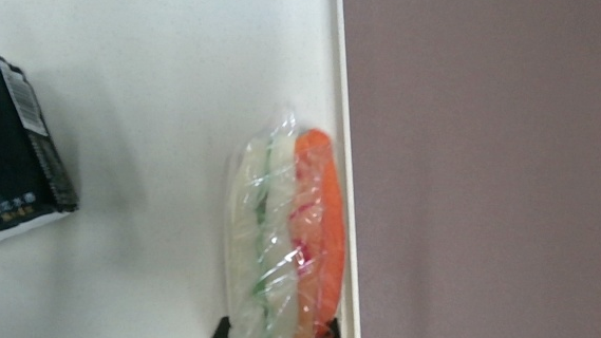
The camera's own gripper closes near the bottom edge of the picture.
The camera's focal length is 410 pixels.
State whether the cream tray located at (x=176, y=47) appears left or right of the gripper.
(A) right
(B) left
B
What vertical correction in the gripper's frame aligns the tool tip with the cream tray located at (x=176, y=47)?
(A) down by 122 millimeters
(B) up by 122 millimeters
B
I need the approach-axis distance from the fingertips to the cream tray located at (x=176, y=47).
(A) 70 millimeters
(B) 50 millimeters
A
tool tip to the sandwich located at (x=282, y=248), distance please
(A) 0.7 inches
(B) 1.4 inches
B
